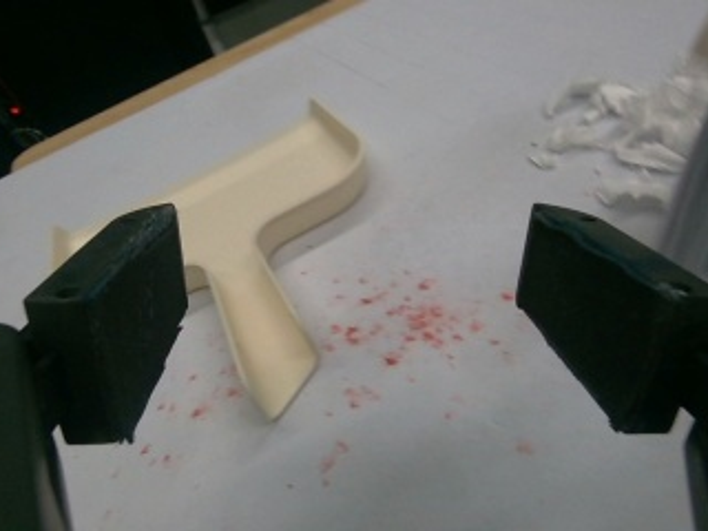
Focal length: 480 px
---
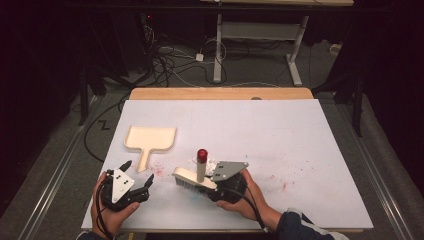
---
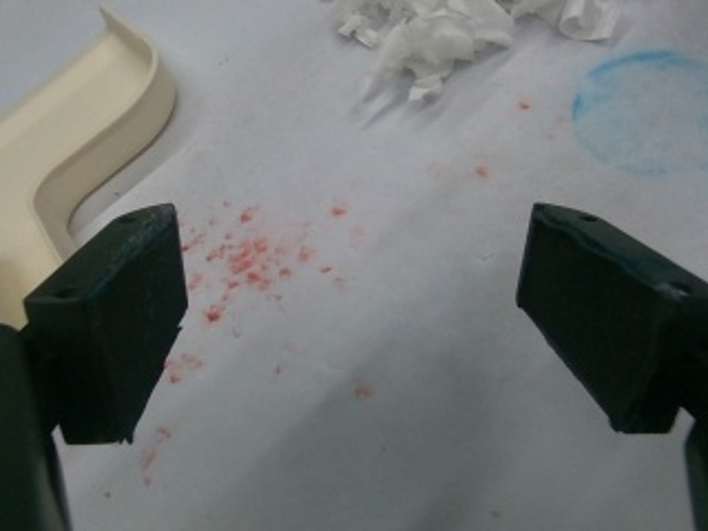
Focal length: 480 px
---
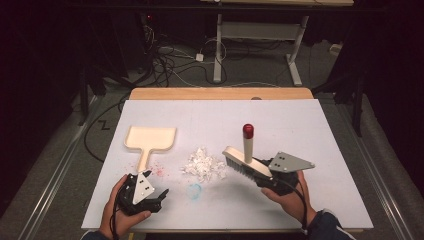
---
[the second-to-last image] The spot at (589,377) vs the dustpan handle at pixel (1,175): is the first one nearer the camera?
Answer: Yes
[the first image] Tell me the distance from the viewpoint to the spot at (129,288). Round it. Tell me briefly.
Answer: 8 cm or so.
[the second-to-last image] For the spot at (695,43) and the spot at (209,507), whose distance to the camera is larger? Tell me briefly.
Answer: the spot at (695,43)
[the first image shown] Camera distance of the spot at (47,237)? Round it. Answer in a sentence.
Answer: It's about 29 cm away.
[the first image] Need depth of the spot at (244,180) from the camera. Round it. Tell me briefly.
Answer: 28 cm, roughly.
